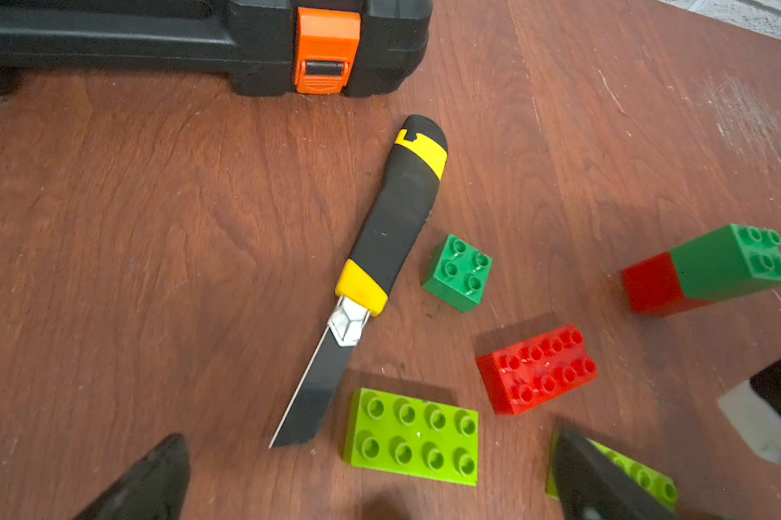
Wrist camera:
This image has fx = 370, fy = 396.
how much further forward from fingertips to the red oblong brick at (535,368)
I need it in m. Just the number. 0.094
Need to know: does aligning with the dark green square brick at (458,272) require a leftward move of the jaws? Answer yes or no. No.
Along the tool's pointing axis, how far past the tip is the lime oblong brick at (411,437)? I need it in m. Just the number. 0.054
What's the sideways correction so the jaws line up with the red oblong brick at (535,368)? I need it in m. right by 0.091
How far is the lime oblong brick at (411,437) laterally from where the fingertips are? I need it in m. right by 0.017
How far to go forward till I'm level with the dark green square brick at (458,272)? I need it in m. Just the number. 0.121
Tell me whether the jaws would still fall short of the utility knife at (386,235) once pushed 0.2 metres along their axis. Answer yes or no. No.
